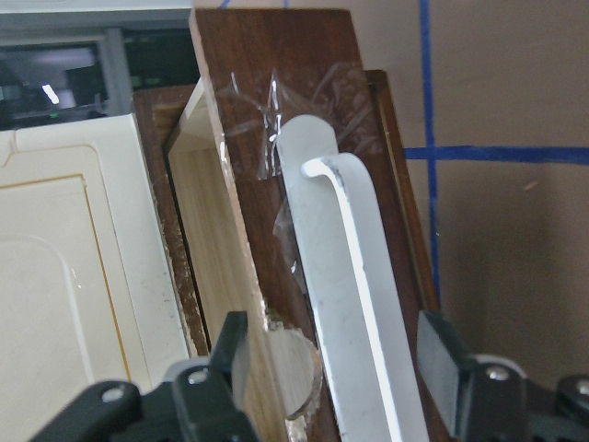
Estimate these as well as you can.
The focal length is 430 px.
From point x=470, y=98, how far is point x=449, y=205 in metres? 0.081 metres
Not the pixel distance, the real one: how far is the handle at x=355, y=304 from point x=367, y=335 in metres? 0.012 metres
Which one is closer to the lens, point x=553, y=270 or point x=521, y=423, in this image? Point x=521, y=423
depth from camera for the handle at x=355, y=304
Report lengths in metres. 0.154 metres
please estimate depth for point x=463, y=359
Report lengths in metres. 0.114 metres
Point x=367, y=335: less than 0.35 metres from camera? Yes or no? Yes
